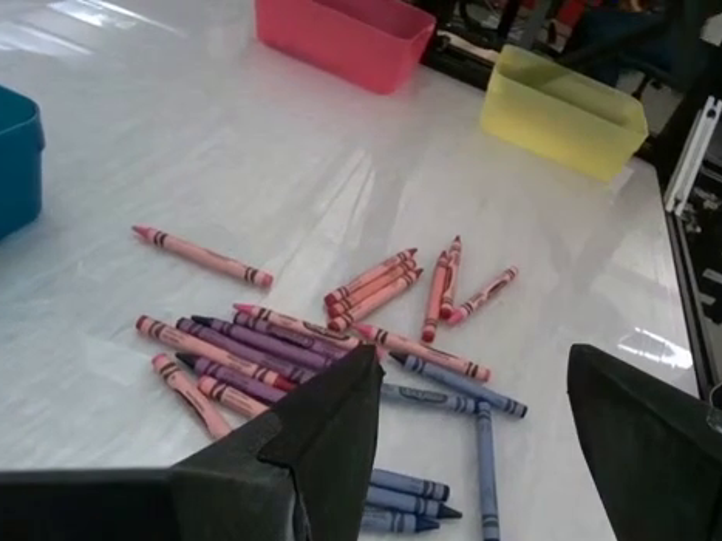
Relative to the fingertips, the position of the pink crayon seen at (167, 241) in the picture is higher.
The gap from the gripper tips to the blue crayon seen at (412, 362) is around 7.9 inches.
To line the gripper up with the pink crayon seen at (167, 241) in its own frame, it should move 6.9 inches to the left and 1.0 inches down.
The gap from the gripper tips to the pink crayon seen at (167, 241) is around 10.7 inches.
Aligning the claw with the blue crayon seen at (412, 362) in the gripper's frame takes 0.8 inches to the left and 3.7 inches down.
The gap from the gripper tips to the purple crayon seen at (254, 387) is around 7.2 inches.
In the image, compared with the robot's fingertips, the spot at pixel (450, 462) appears lower.
